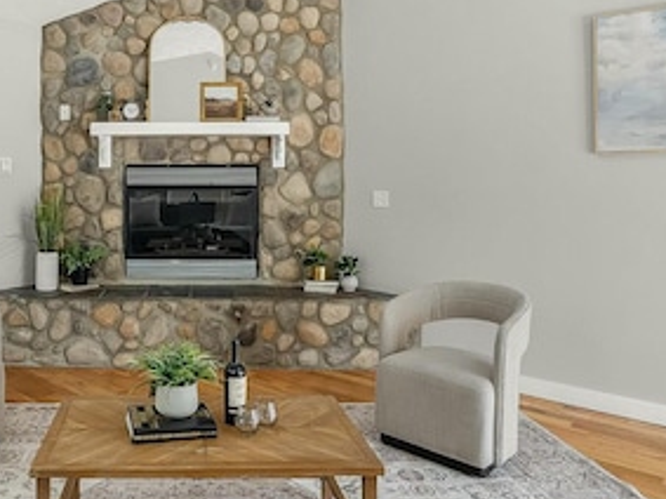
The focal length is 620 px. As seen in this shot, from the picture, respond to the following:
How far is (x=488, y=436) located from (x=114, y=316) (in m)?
2.39

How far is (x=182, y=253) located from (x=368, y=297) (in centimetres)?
137

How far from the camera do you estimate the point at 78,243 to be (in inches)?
169

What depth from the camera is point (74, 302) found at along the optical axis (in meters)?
3.94

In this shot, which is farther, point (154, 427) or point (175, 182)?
point (175, 182)

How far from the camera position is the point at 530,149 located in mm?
3992

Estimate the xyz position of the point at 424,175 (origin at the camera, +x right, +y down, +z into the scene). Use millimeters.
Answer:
(552, -508, 4323)

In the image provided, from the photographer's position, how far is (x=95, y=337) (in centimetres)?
403

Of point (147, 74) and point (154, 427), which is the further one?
point (147, 74)

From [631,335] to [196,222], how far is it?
2.71 m

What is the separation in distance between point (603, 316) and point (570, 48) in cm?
150

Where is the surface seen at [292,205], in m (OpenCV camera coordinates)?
(-0.33, -0.33, 4.61)

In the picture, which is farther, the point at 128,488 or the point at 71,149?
the point at 71,149

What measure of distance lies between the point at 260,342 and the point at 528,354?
63.4 inches

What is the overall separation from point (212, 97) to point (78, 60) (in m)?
1.04

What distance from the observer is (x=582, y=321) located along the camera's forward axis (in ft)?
13.0

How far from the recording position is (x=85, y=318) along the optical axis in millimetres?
4004

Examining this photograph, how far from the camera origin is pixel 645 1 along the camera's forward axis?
363 centimetres

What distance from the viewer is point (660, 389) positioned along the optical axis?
3.81 metres

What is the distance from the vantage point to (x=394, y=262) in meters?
4.49

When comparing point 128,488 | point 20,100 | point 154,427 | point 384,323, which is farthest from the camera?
point 20,100

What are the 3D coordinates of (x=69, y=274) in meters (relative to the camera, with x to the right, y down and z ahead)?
(-1.87, 0.18, 4.15)

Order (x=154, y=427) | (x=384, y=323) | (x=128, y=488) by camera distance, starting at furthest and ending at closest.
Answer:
(x=384, y=323) → (x=128, y=488) → (x=154, y=427)
